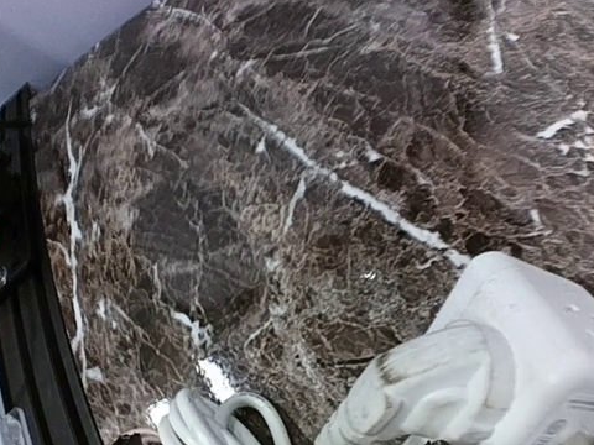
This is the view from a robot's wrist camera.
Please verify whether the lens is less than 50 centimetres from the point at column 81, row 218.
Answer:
Yes
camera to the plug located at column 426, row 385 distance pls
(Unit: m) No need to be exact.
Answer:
0.09
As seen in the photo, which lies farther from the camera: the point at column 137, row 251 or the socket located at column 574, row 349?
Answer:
point at column 137, row 251
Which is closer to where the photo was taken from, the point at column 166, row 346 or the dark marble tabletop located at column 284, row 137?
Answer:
point at column 166, row 346
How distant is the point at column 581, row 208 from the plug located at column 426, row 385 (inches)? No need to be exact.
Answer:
6
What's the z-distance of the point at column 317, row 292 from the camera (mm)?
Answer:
204
